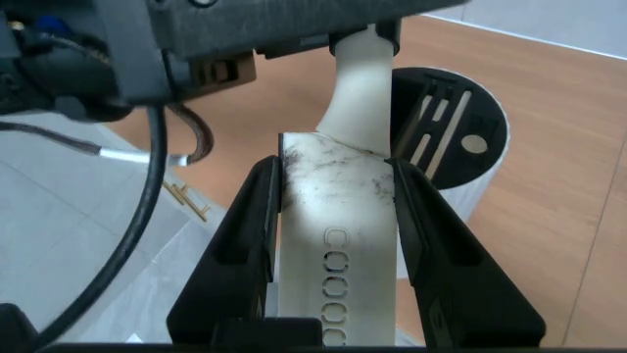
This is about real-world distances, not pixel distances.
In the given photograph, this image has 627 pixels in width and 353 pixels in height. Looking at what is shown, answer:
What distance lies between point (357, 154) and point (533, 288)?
36.7 cm

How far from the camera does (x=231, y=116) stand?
635 mm

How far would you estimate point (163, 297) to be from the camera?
49.54 inches

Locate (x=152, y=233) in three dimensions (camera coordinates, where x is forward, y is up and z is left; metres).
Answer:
(1.232, -0.226, 0.617)

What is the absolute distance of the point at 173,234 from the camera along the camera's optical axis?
4.294 feet

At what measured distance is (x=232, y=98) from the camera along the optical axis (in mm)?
668

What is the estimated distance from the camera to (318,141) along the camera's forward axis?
13.8cm

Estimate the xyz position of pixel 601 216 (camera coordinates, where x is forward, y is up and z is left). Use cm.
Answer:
(41.1, -5.3, -37.6)

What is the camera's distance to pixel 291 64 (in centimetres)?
70.7

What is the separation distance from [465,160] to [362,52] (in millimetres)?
166

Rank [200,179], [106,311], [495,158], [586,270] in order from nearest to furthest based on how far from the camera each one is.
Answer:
[495,158], [586,270], [200,179], [106,311]

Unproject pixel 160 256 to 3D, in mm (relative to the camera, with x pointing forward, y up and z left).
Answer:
(1328, -338, 632)

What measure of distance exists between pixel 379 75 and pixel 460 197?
15.6cm

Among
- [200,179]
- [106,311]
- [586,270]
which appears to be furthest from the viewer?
[106,311]

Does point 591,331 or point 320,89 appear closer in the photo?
point 591,331

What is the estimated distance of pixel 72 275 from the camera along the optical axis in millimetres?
1061

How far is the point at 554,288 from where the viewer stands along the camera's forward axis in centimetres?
36.9

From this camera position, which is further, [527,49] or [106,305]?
[106,305]

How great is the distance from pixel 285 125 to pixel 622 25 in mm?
572

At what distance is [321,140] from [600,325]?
40.9 centimetres

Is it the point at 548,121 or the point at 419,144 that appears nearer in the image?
the point at 419,144

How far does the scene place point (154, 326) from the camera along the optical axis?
119.6cm
